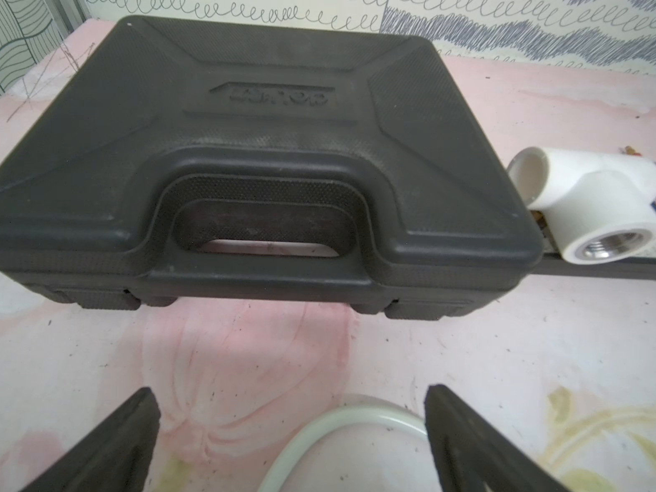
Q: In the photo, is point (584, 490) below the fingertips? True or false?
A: true
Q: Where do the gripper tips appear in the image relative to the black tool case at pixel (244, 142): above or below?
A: below
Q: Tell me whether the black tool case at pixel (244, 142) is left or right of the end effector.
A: left
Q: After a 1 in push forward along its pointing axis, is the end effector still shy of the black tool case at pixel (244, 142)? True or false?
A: true
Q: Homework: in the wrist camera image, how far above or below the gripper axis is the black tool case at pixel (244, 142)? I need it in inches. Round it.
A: up 3 in
